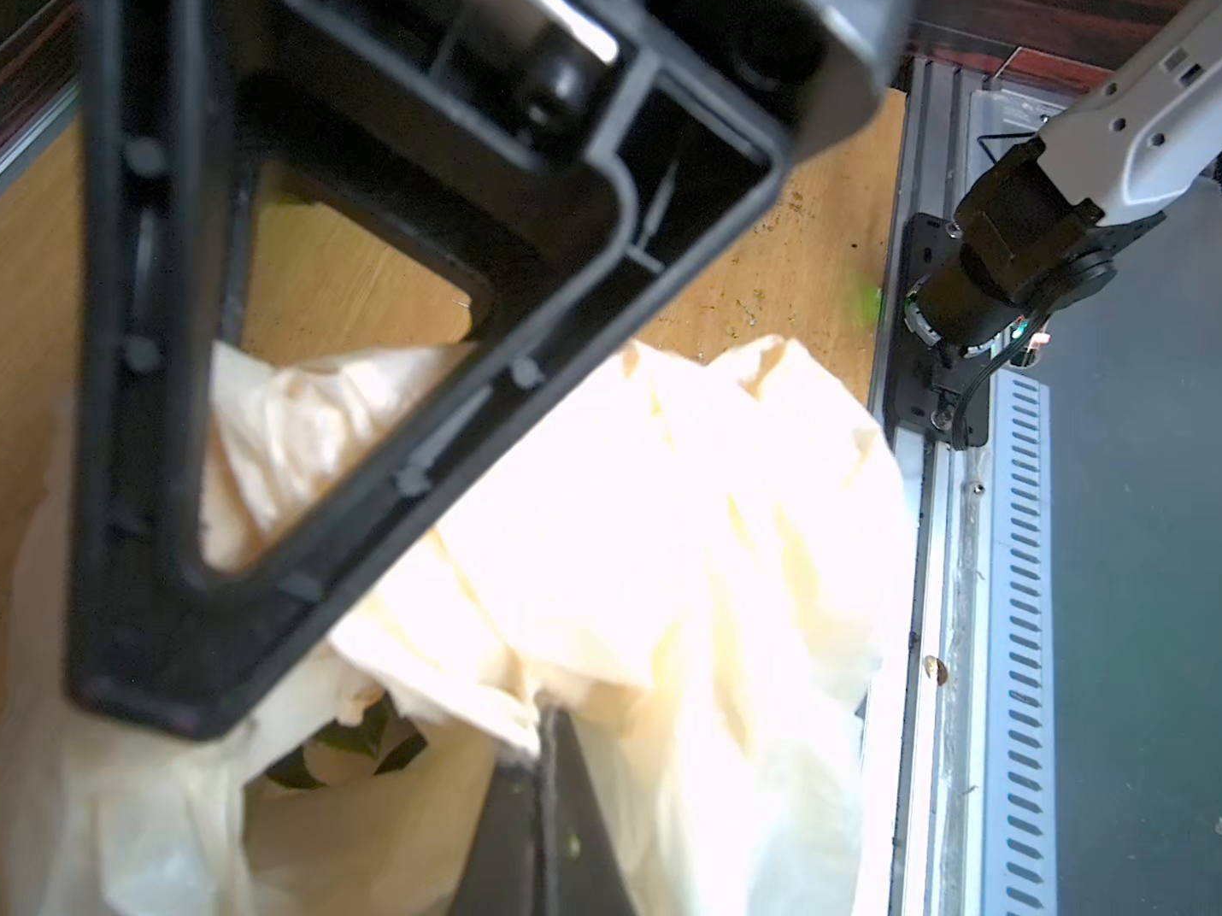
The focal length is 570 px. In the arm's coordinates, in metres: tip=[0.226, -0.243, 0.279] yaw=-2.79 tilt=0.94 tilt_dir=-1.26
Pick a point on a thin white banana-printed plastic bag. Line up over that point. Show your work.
Thin white banana-printed plastic bag: pixel (658, 576)
Spot straight below the gripper: (505, 725)
Error right in the picture ≈ 0.020 m
Error up in the picture ≈ 0.020 m
Picture right, in the arm's axes = (cos(yaw), sin(yaw)) = (cos(-2.79), sin(-2.79)) = (-0.939, -0.344)
Picture up, in the arm's axes = (-sin(yaw), cos(yaw)) = (0.344, -0.939)
Move = error right × picture right + error up × picture up = 0.020 × (-0.939, -0.344) + 0.020 × (0.344, -0.939) = (-0.012, -0.026) m
Target = tip + move = (0.226, -0.243) + (-0.012, -0.026) = (0.214, -0.269) m
Length of the move = √((-0.012)² + (-0.026)²) = 0.029 m
Lined up to begin with (within 0.02 m)? 0.029 ≥ 0.02, so no
